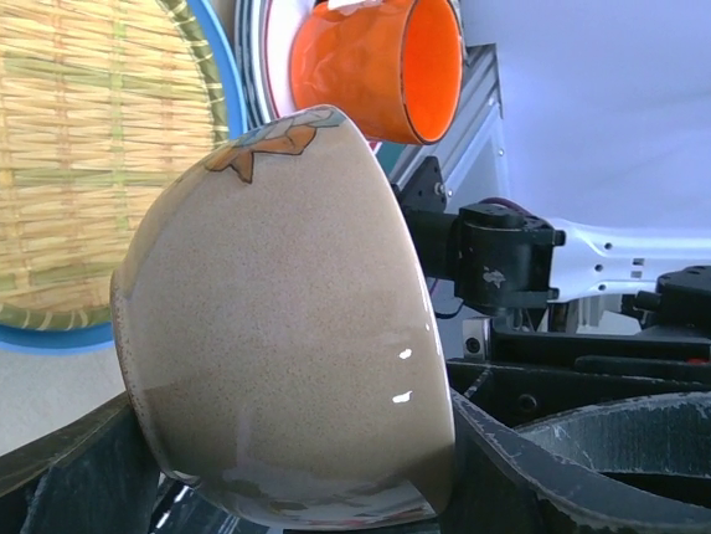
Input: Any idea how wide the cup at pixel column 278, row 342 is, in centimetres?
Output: 6.3
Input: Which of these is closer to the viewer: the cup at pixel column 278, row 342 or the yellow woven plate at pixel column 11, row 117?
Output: cup
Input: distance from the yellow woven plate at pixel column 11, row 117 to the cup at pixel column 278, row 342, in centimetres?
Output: 19.2
